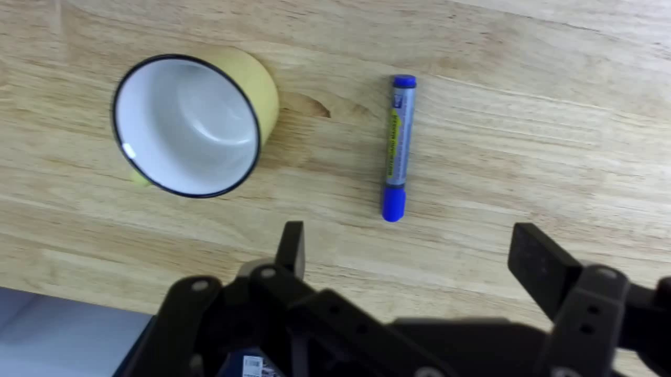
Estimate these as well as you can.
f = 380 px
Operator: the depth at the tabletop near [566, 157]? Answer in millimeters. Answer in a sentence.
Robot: The tabletop near [566, 157] appears at a camera distance of 323 millimeters.
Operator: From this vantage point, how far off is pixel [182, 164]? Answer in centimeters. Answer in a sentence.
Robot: Measured from the camera, pixel [182, 164] is 28.4 centimeters away.
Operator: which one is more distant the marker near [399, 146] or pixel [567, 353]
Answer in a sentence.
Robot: In this photo, of the marker near [399, 146] and pixel [567, 353], the more distant one is the marker near [399, 146].
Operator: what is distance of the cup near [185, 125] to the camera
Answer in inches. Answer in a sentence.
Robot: The cup near [185, 125] appears at a camera distance of 12.6 inches.
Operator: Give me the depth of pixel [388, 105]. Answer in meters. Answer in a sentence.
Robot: The distance between the lens and pixel [388, 105] is 0.315 meters.
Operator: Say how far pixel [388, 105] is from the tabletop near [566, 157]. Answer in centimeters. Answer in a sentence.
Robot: The vector from pixel [388, 105] to the tabletop near [566, 157] has a length of 15.7 centimeters.
